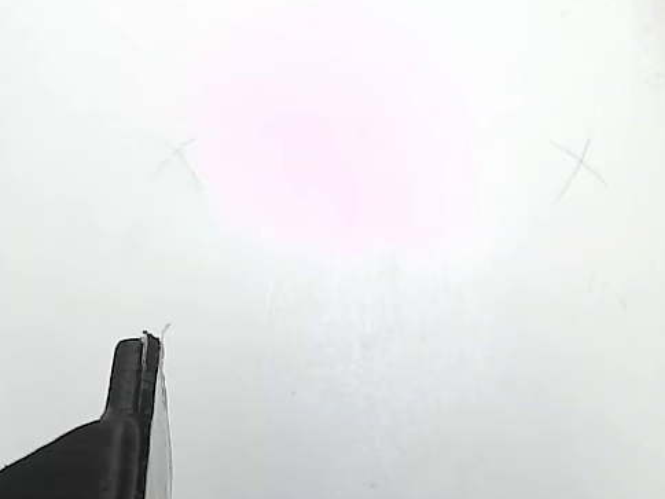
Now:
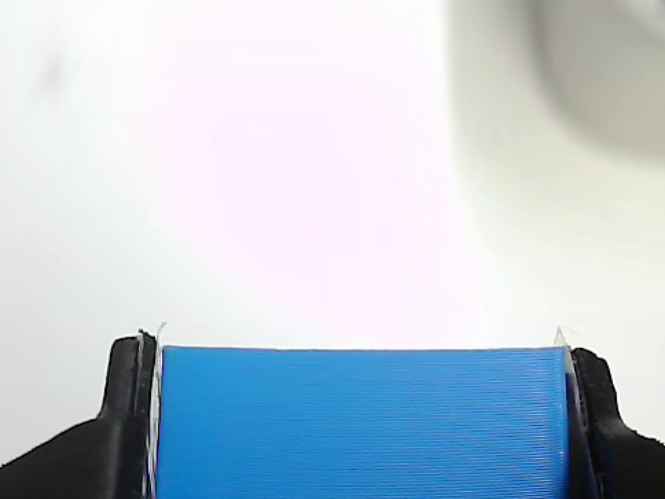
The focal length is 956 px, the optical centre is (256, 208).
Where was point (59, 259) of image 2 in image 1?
out of view
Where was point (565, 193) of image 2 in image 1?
out of view
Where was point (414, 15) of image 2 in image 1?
out of view
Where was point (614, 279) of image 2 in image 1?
out of view
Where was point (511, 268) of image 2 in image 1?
out of view
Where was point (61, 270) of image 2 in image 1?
out of view
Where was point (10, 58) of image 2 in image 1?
out of view
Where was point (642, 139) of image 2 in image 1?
out of view
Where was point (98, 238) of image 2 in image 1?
out of view
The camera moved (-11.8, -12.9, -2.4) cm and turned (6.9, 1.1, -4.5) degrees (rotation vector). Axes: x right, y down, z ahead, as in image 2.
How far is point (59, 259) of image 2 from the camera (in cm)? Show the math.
Same point in image 1: out of view, so can't triangulate
Depth ≈ 35.7 cm
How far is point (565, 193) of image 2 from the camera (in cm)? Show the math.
Same point in image 1: out of view, so can't triangulate
Depth ≈ 38.2 cm
